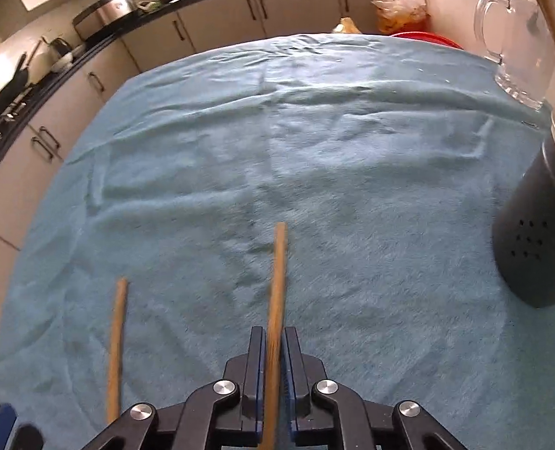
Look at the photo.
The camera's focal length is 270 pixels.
Q1. Pixel column 199, row 62 is it farther from camera than pixel column 59, row 228? Reply YES or NO.
A1. YES

Q2. Less than 4 inches between the lens and the blue cloth at column 317, row 173? Reply YES or NO.
A2. NO

Q3. between pixel column 398, row 419 and pixel column 100, row 347 which is further from camera
A3. pixel column 100, row 347

Q4. What's the distance to pixel column 202, row 159 from the camera position (inches)?
A4. 8.1 inches

Q5. the depth at pixel column 323, row 168 (inches)?
A5. 7.0 inches

Q6. Pixel column 408, row 191 is how far from the camera (inches)?
A6. 6.2 inches

